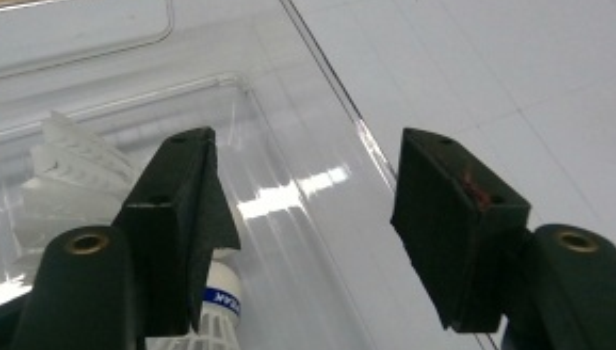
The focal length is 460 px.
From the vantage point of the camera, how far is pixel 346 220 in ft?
0.713

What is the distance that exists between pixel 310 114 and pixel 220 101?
0.046 m

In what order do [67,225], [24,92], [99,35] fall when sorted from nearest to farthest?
1. [67,225]
2. [24,92]
3. [99,35]

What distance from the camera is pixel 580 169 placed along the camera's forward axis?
10.04 inches

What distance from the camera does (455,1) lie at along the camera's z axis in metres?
0.300

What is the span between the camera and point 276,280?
199mm

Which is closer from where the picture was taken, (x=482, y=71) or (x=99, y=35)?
(x=99, y=35)

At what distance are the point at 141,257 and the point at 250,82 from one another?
178mm

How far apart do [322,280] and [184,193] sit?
0.128 metres

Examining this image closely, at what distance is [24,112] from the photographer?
216 millimetres

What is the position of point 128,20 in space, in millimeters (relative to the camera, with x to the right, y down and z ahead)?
(-98, -84, 252)

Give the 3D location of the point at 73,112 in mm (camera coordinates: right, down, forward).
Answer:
(-114, -31, 220)

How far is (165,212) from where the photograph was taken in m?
0.078

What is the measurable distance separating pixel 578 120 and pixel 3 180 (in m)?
0.300

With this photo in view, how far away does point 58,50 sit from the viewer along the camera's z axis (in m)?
0.236

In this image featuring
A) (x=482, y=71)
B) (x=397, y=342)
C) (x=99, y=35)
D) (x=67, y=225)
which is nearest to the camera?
(x=67, y=225)

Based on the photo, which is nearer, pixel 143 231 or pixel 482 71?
pixel 143 231

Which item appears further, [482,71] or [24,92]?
[482,71]

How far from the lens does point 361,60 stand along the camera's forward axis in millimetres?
265

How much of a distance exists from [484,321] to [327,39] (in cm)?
21.1

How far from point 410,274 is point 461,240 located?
132 millimetres

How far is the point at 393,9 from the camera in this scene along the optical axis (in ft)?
0.944

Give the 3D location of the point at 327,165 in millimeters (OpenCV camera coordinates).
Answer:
(9, -4, 230)
